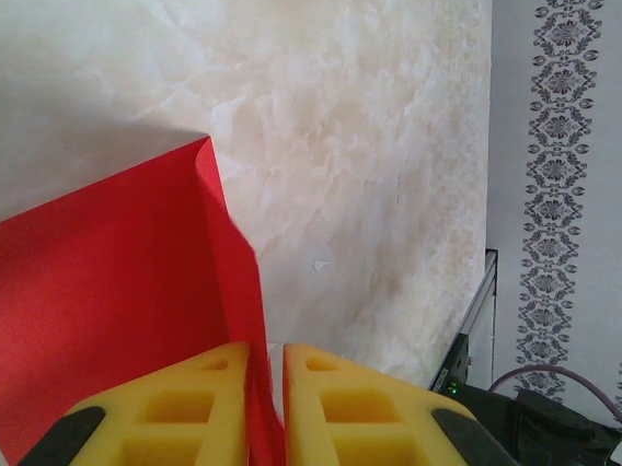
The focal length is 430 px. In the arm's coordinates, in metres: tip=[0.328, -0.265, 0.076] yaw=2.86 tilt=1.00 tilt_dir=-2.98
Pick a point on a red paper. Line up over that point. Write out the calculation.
Red paper: at (106, 292)
Where the gripper would land: (115, 314)
Offset right in the picture ≈ -0.002 m
Offset up in the picture ≈ 0.007 m
Picture right, in the arm's axes = (cos(yaw), sin(yaw)) = (cos(2.86), sin(2.86)) = (-0.961, 0.278)
Picture up, in the arm's axes = (-sin(yaw), cos(yaw)) = (-0.278, -0.961)
Move = offset right × picture right + offset up × picture up = -0.002 × (-0.961, 0.278) + 0.007 × (-0.278, -0.961) = (0.000, -0.007) m
Goal = tip + move = (0.328, -0.265) + (0.000, -0.007) = (0.328, -0.272) m
Length of the move = √(0.000² + (-0.007)²) = 0.007 m
Already lined up (within 0.02 m)? 0.007 < 0.02, so yes
